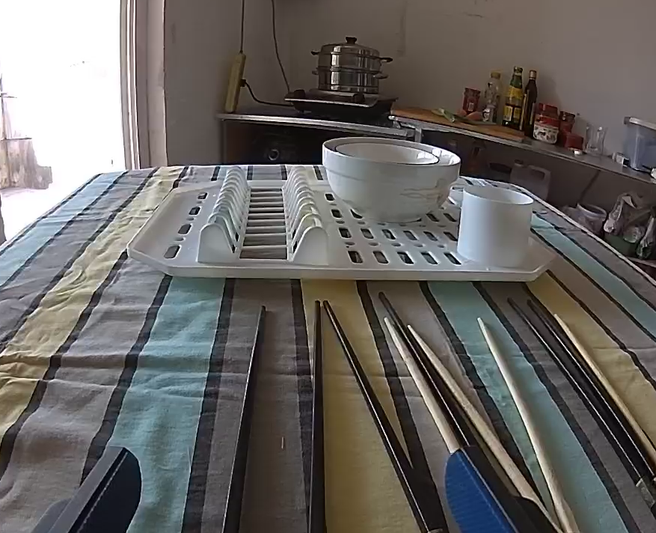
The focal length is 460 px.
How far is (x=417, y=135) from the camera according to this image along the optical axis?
144.8cm

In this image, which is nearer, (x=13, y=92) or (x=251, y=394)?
(x=251, y=394)

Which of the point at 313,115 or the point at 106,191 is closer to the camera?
the point at 106,191

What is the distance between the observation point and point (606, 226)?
1.535m

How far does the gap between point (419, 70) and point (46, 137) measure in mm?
2110

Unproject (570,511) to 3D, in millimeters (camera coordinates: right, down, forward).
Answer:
(117, 109, 171)

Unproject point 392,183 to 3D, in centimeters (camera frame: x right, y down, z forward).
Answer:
(6.4, -8.3, 45.3)

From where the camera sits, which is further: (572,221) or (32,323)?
(572,221)

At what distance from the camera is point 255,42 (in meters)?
1.707

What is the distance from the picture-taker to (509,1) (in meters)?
1.527

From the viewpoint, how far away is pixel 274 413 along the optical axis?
0.225 m

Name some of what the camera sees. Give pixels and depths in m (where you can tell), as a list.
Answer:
- striped table (61, 373): 0.236 m
- white cup (494, 224): 0.386 m
- white drying rack (336, 245)

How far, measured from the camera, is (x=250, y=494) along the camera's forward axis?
0.580ft

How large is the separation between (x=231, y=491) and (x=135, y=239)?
10.91 inches

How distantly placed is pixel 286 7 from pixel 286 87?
1.279ft

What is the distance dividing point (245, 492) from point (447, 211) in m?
0.457

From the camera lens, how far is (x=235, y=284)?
35.5cm

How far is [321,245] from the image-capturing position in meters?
0.373
